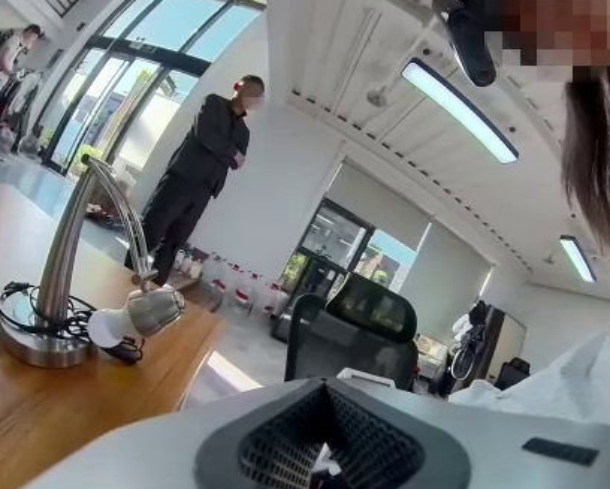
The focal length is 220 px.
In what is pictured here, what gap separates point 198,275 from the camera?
2.637 metres

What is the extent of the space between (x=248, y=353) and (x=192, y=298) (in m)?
0.857

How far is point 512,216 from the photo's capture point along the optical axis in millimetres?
2643

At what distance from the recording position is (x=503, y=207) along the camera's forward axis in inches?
103.21

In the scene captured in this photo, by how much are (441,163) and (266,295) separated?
9.867 feet

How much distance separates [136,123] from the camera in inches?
126.83

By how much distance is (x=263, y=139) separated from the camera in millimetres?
3126

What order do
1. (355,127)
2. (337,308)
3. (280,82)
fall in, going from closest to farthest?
(337,308) → (280,82) → (355,127)

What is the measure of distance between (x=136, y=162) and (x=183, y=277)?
7.728 feet

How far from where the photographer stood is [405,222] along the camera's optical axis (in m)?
3.553

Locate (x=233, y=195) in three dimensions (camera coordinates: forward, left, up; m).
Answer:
(3.102, 0.990, 0.696)

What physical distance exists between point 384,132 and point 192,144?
2533mm

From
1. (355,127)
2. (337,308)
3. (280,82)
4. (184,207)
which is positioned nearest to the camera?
(337,308)

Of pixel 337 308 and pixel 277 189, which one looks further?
pixel 277 189

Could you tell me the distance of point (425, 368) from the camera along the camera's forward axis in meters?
3.329

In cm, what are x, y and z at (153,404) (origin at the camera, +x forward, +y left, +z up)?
(22.4, 20.4, -20.3)

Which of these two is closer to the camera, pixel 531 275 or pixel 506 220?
pixel 506 220

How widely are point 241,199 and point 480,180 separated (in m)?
3.290

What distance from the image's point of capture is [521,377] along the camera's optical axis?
7.423ft

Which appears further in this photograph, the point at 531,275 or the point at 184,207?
the point at 531,275

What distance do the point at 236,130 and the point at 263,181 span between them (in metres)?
1.596

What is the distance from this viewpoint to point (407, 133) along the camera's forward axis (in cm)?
263.8

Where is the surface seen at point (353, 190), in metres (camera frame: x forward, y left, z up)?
(3.464, -0.751, 0.854)
